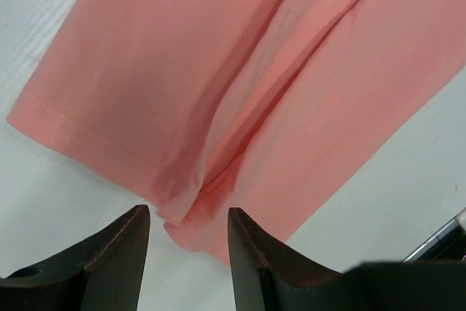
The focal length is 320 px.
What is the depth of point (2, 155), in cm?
20.3
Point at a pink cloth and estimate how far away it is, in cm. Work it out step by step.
Location: (213, 92)
Edges: (9, 117), (408, 117)
Span in the image = 408 − 9 = 399 px
Actual span ≈ 26.3 cm
Distance from the camera = focal length × actual span ÷ span in the image = 320 × 26.3 ÷ 399 = 21.1 cm
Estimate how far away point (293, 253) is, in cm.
9.1
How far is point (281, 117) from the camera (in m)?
0.21
